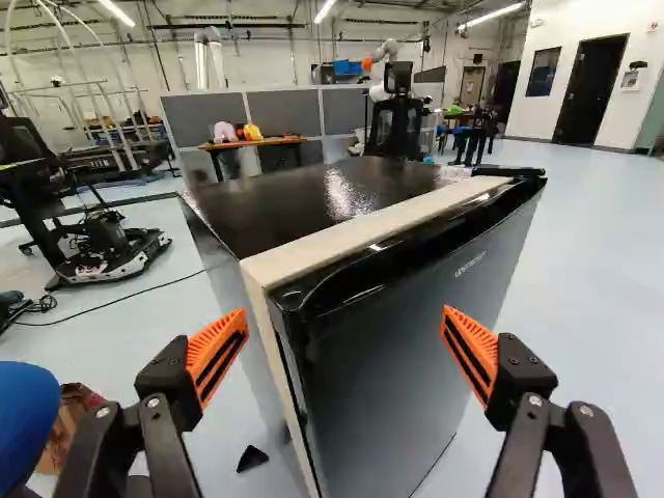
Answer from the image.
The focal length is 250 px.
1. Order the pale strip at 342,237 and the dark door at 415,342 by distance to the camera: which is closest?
The nearer one is the pale strip.
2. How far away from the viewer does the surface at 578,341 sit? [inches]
Estimated at 41.4 inches.
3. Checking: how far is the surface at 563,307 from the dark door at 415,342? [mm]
It's about 1420 millimetres.
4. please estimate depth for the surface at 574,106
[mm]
It's about 5225 millimetres away.
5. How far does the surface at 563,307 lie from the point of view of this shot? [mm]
1235 millimetres or so.
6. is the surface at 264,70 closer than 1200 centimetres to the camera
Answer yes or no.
yes
